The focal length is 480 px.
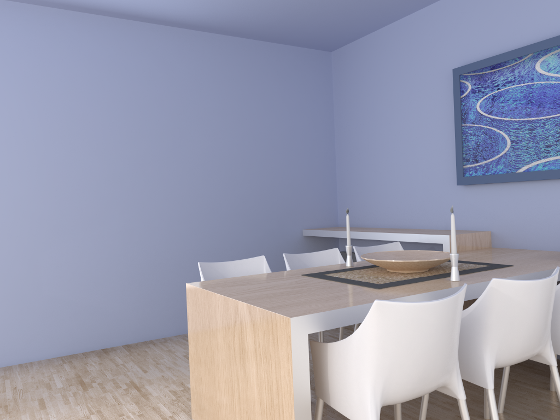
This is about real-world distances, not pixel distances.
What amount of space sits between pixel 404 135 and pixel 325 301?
2776mm

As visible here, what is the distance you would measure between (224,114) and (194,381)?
8.84 feet

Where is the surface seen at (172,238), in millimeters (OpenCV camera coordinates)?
(-935, 250, 4218)

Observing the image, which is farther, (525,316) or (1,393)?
(1,393)

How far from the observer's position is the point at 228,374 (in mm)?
2093

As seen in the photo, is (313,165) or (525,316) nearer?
(525,316)

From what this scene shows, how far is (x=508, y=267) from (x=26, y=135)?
11.2ft

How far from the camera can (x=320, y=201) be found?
504 cm

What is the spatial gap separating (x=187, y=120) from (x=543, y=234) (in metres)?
2.95

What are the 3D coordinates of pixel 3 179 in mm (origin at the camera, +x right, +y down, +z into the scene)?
(-2030, -223, 3561)

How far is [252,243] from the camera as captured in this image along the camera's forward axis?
463 centimetres

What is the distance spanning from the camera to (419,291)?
2.01 m

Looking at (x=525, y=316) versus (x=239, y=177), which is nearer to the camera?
(x=525, y=316)

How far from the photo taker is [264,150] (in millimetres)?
4708

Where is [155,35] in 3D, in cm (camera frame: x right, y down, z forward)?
(-107, -150, 416)

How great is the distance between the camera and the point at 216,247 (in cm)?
443

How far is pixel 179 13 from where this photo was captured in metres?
3.97

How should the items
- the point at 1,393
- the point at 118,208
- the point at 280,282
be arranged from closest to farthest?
1. the point at 280,282
2. the point at 1,393
3. the point at 118,208

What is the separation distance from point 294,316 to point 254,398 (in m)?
0.47

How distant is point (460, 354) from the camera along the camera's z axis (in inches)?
77.1

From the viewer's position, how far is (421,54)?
4104 millimetres

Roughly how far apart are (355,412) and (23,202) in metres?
3.05

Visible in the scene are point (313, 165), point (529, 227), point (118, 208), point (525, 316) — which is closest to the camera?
point (525, 316)
